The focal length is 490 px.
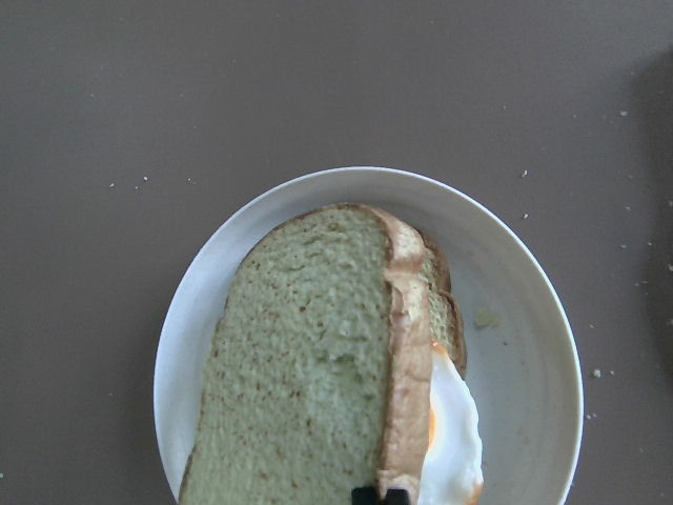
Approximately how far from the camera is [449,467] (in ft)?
0.558

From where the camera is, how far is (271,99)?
11.78 inches

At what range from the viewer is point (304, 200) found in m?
0.253

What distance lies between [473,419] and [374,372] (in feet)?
0.182

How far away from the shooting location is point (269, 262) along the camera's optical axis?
184 mm

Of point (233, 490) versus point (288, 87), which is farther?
point (288, 87)

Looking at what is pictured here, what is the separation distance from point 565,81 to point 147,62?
0.900 feet

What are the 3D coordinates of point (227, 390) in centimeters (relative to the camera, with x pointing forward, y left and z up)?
(18.0, 4.1, -5.2)

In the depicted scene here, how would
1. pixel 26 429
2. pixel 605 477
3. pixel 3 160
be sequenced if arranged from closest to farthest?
pixel 605 477 → pixel 26 429 → pixel 3 160

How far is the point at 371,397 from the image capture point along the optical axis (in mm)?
147

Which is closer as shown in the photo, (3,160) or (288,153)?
(288,153)

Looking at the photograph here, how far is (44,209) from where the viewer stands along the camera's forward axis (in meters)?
0.354

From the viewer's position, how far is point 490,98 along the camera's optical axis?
9.77 inches

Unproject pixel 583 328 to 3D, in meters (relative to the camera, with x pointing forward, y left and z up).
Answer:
(0.212, -0.107, -0.034)

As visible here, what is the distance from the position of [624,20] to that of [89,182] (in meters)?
0.337

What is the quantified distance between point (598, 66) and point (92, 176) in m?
0.320

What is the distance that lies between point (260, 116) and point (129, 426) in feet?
0.665

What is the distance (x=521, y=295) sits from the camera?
0.209m

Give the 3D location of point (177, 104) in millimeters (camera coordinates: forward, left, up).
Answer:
(327, 108, 98)

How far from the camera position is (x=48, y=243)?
13.60 inches

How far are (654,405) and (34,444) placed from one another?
351mm

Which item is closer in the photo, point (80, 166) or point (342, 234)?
point (342, 234)

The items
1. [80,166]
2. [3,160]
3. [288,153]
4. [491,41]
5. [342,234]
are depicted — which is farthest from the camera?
[3,160]
